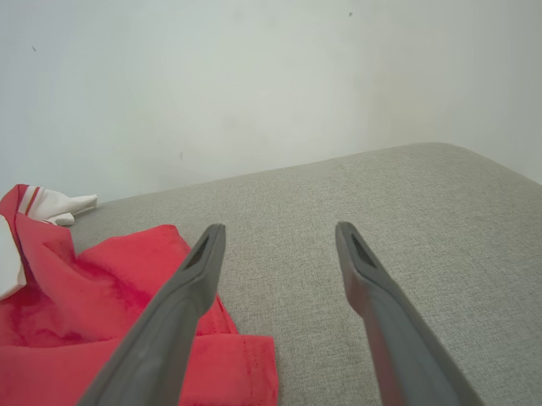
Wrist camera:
1. how far away is point (41,175) from the camera in this shot
[centimetres]
about 61.9 centimeters
2. Estimate the distance that separates point (512,278) and point (136,239). [centimetres]
about 29.6 centimeters
3. depth of point (512,278)
[centimetres]
about 18.1 centimeters
4. How far back from the lens is point (127,291)? [centimetres]
about 21.1 centimeters
5. distance from camera to point (136,239)? [centimetres]
about 24.0 centimeters
6. distance from camera to point (285,104)? [centimetres]
about 57.4 centimeters
